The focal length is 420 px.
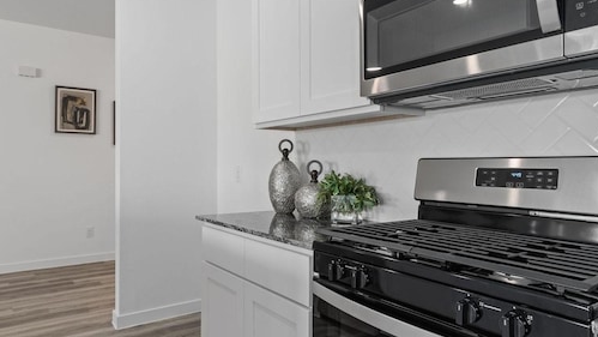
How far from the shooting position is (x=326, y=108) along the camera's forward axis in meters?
1.74

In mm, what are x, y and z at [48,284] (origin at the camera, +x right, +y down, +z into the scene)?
(-2380, 1104, 3827)

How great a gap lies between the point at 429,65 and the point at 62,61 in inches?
178

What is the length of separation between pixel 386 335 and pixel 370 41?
98 centimetres

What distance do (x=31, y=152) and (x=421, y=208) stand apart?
14.3 ft

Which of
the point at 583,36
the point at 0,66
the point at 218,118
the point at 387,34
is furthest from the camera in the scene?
the point at 0,66

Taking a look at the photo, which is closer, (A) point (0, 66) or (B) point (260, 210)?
(B) point (260, 210)

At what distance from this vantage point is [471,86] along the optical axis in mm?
1285

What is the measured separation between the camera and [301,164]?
7.90 feet

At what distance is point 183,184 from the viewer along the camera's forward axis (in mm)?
3163

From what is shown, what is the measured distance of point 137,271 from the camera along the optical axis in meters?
2.93

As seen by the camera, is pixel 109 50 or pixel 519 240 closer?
pixel 519 240

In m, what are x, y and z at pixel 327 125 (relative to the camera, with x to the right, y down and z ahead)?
(0.15, -0.22, 2.16)

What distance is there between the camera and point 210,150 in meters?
3.28

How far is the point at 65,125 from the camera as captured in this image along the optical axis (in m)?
4.56

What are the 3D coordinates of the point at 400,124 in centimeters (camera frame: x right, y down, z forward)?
(44, -19, 181)

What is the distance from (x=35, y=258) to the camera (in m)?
4.39

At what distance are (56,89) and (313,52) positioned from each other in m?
3.88

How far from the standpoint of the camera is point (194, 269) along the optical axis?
3.21 m

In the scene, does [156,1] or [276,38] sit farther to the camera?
[156,1]

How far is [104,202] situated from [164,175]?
222cm

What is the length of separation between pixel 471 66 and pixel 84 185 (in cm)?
461

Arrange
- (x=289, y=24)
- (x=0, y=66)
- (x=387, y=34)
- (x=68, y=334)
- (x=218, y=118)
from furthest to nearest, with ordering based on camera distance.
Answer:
(x=0, y=66), (x=218, y=118), (x=68, y=334), (x=289, y=24), (x=387, y=34)
